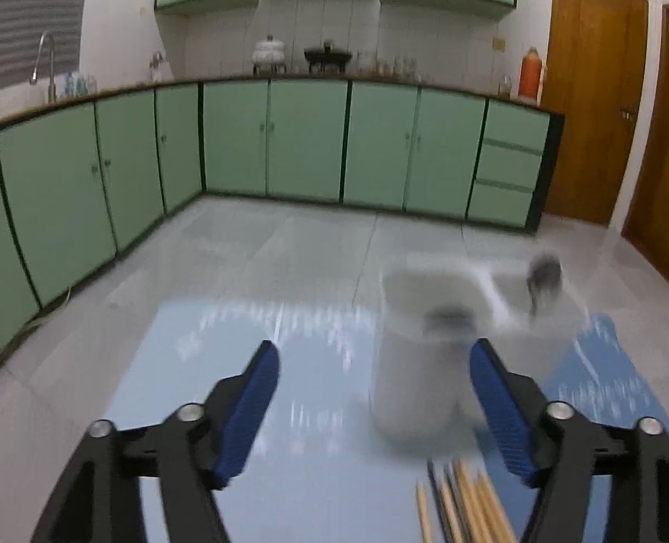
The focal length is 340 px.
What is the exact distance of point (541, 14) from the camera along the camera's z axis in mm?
1451

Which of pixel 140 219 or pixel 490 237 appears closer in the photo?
pixel 140 219

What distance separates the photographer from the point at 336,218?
1.87 meters

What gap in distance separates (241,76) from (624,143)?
9.114ft

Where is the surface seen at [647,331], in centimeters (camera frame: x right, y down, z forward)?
(140.4, 30.5, 102.6)

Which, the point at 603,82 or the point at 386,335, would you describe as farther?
the point at 603,82

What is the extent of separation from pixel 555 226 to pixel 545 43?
1331mm

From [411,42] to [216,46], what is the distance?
1455 mm

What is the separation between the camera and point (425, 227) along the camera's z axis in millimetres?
1827

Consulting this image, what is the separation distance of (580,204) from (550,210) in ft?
0.90

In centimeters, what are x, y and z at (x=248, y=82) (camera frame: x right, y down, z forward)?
(-52.2, -107.0, 168.2)

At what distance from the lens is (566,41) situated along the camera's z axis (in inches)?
59.09

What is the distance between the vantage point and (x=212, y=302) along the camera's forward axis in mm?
379

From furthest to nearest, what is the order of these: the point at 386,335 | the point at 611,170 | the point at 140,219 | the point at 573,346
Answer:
the point at 611,170
the point at 140,219
the point at 573,346
the point at 386,335

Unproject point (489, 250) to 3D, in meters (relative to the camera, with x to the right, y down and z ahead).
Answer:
(0.805, -0.103, 1.629)

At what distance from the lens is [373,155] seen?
5.811ft

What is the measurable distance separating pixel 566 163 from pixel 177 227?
263.8 centimetres

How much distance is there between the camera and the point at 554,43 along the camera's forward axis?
1539mm

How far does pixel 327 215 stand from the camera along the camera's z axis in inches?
75.46

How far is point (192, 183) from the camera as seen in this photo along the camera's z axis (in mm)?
1950

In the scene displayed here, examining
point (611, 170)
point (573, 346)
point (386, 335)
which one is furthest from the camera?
point (611, 170)

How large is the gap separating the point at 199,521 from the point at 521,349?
0.21m

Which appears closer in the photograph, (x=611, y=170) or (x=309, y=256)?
(x=309, y=256)
